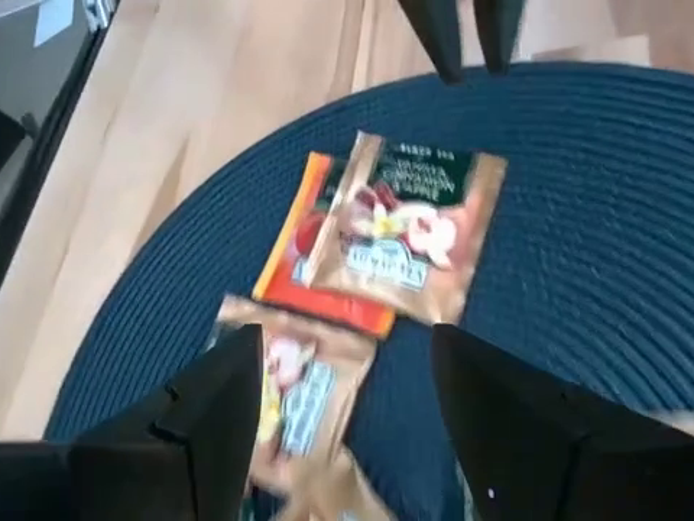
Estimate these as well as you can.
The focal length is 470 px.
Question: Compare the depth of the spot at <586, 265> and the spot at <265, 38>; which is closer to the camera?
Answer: The spot at <586, 265>

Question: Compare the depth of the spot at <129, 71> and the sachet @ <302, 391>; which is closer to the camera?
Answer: The sachet @ <302, 391>

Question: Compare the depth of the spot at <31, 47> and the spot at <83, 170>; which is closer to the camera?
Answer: The spot at <83, 170>

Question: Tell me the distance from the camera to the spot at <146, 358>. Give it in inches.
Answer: 8.6 inches

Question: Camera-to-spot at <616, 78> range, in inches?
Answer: 7.9 inches

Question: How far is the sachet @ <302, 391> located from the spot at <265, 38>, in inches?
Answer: 8.8 inches

